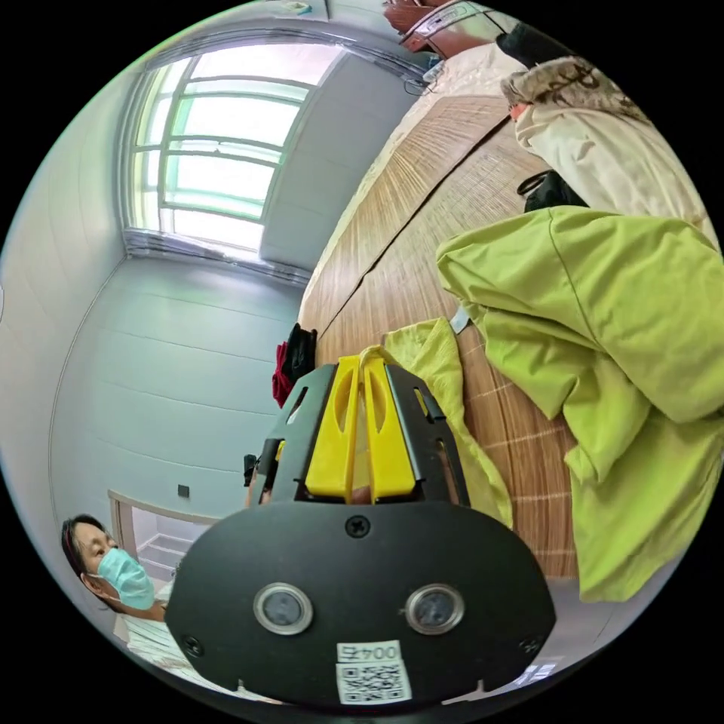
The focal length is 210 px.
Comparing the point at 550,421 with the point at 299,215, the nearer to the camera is the point at 550,421.
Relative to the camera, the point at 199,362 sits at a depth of 207 cm.
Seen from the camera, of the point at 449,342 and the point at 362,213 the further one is the point at 362,213.
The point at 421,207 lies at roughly 53 cm from the camera.
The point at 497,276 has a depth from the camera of 20 cm.
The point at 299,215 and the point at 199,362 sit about 216 cm from each other.
